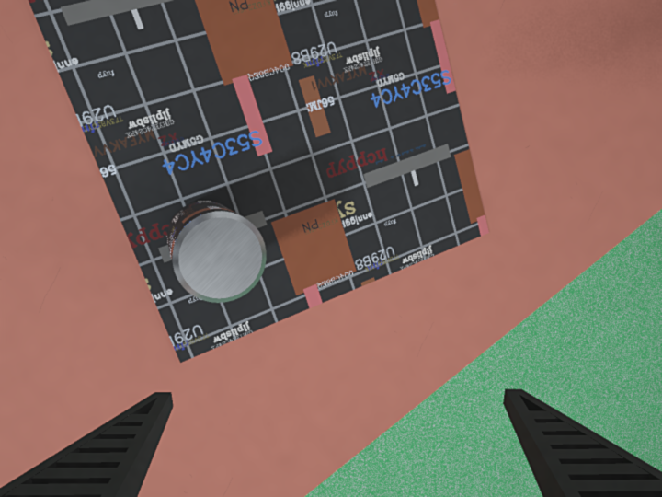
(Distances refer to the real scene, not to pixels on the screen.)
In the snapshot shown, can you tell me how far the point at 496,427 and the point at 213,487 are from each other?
1163mm

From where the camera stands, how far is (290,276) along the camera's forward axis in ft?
1.69

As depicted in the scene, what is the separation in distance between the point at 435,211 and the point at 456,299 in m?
0.10

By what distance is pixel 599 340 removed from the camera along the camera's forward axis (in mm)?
1571

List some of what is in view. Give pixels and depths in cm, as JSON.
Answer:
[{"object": "can", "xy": [215, 251], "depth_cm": 36.7}]

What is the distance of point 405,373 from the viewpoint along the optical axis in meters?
0.58

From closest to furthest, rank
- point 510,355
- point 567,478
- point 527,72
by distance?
point 567,478 → point 527,72 → point 510,355

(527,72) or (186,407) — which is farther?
(527,72)

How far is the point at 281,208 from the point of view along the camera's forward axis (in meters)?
0.50

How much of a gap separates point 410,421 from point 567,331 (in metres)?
0.54

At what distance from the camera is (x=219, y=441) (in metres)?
0.52

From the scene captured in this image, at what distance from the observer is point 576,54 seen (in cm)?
58.8

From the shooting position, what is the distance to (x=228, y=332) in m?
0.50

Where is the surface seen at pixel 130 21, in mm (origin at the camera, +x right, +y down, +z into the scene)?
(-168, -189, 437)

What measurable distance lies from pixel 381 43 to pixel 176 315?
32.5cm

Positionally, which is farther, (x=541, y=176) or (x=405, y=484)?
(x=405, y=484)

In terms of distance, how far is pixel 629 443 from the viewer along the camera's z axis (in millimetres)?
1679

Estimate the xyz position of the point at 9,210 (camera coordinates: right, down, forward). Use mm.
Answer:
(-264, -31, 431)
